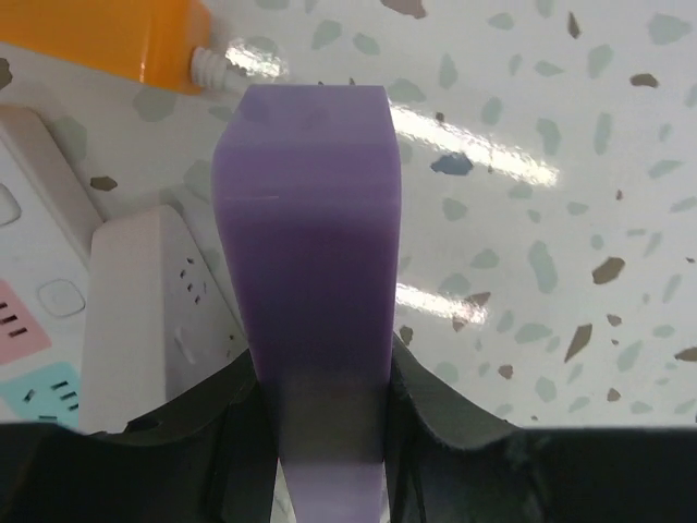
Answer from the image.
Input: Determine the distance from point 323,284 to point 314,250. Report lengths in m. Format: JSON
Output: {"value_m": 0.008}
Input: Distance of point 565,256 from the lens? Report lengths in m. Format: JSON
Output: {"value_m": 0.224}
Input: What's the distance to point 314,250 from the camera position? Report lengths in m. Format: JSON
Output: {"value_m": 0.069}
Input: Judging from the image, how far is point 488,38 from point 296,78? Report lengths in m. Format: JSON
Output: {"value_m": 0.084}
Input: closest to cam between point 652,289 and point 429,65? Format: JSON
Output: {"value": "point 429,65"}
Input: how far is it point 565,256 to point 652,289
Report lengths in m. Format: JSON
Output: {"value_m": 0.062}
Input: So how far away from us is point 488,38 in this picture? Report lengths in m. Format: JSON
Output: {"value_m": 0.181}
Input: Point 323,284 — depth? Report lengths in m. Format: JSON
Output: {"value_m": 0.075}
